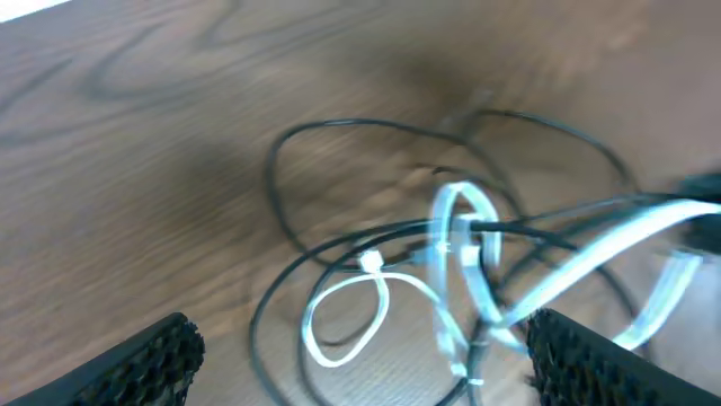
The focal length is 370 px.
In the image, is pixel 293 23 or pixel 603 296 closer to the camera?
pixel 603 296

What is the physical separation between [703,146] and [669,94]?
7.5 cm

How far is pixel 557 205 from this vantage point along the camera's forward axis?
365 millimetres

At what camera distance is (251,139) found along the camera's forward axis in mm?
329

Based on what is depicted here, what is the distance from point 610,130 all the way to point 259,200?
0.392 metres

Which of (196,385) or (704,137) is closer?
(196,385)

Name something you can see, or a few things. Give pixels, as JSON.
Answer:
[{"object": "black cord", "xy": [338, 122]}, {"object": "white cord", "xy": [338, 327]}]

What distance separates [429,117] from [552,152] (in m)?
0.138

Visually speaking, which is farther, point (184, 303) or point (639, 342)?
point (639, 342)

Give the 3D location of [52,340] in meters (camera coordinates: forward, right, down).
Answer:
(0.249, -0.214, 0.094)

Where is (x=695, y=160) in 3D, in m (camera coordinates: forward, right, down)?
(0.421, 0.386, -0.050)

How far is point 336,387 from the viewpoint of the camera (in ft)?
0.892

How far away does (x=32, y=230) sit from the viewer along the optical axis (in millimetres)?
271

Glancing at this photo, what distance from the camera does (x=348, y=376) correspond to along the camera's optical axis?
10.87 inches

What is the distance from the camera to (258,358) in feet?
0.883

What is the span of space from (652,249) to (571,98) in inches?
7.24

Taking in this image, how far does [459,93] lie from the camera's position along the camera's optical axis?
0.393 meters

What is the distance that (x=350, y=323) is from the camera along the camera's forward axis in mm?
290
